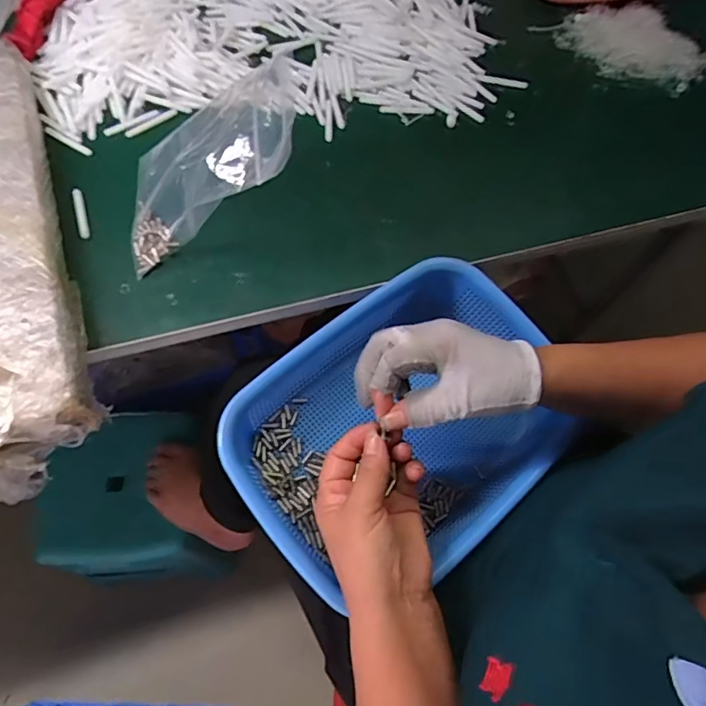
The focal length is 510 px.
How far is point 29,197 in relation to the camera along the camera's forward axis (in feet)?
1.486

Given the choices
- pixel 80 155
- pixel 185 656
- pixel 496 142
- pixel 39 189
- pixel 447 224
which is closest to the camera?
pixel 39 189

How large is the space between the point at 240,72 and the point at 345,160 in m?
0.148

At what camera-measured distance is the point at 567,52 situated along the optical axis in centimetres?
61.5

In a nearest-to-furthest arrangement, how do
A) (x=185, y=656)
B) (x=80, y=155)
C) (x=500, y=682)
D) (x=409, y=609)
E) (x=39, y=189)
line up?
(x=500, y=682) → (x=409, y=609) → (x=39, y=189) → (x=80, y=155) → (x=185, y=656)

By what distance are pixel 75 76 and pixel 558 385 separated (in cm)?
58.5

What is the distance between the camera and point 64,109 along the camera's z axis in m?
0.535

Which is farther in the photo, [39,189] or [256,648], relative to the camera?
[256,648]

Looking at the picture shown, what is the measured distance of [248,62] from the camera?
574 mm

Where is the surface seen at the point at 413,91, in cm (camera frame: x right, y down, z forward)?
(6.8, -29.2, 57.0)

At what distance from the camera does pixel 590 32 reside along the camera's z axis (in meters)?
0.619

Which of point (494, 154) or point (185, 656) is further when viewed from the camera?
point (185, 656)

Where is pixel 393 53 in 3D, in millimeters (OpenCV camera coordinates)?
(48, -347, 592)

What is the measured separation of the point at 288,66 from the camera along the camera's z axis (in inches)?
22.61

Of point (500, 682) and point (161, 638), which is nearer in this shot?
point (500, 682)

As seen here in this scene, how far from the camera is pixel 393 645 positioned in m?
0.320

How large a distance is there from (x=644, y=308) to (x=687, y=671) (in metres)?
1.325

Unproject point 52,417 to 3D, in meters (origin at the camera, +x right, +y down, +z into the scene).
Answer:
(-0.218, 0.047, 0.372)

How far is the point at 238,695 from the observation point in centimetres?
92.1

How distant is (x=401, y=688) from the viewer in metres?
0.313

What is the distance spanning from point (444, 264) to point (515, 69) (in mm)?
292

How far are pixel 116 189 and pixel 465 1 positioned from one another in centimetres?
48.5

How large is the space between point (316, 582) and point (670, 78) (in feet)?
2.200
